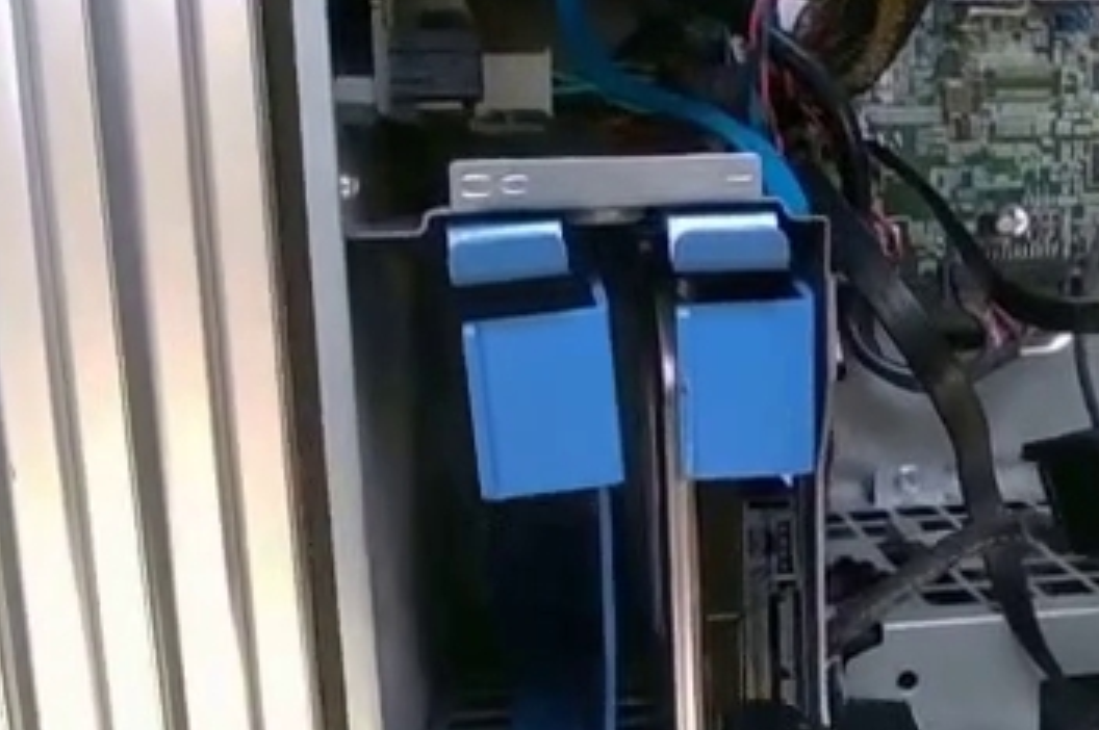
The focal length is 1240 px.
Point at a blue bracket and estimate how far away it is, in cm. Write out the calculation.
Location: (744, 347)
Edge pixels: (737, 217), (756, 475)
Size in pixels = √((756 - 737)² + (475 - 217)²) = 259 px
Physical size ≈ 3.8 cm
Depth = focal length · physical size / size in pixels = 1240 · 3.8 / 259 = 18.2 cm
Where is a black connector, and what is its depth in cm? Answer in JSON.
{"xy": [1097, 472], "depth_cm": 15.3}
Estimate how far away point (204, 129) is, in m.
0.313
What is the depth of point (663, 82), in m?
0.240
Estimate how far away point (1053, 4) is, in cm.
31.5
